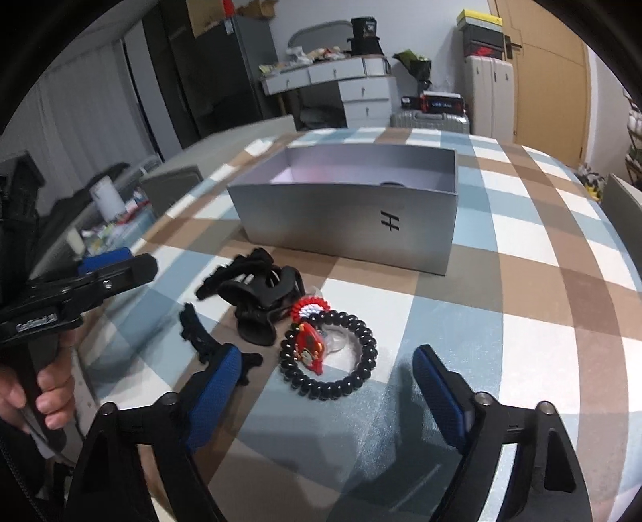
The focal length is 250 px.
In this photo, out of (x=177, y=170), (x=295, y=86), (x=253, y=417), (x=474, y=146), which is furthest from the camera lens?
(x=295, y=86)

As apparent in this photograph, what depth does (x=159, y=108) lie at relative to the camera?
5.962 feet

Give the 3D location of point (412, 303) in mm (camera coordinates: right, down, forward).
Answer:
(54, 16, 153)

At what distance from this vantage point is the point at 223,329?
0.165m

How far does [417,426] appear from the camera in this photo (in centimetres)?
10.0

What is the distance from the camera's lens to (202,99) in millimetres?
1686

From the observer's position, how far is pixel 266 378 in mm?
134

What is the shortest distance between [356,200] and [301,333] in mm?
88

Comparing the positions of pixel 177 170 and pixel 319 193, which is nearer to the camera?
pixel 319 193

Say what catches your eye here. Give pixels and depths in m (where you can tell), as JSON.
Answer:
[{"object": "black beaded bracelet", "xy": [353, 386]}, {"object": "red charm", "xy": [311, 347], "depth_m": 0.125}, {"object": "silver open box", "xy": [345, 213], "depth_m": 0.162}]

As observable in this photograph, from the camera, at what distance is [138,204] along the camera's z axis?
812mm

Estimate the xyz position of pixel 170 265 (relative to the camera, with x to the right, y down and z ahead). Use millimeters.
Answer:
(-180, -15, 242)

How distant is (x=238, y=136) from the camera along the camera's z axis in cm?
52.5

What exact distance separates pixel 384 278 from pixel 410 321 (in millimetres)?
40

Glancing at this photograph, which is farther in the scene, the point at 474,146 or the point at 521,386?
the point at 474,146

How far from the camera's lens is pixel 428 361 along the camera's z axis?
95 mm

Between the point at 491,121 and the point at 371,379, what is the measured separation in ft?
5.527

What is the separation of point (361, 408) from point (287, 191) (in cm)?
14.8
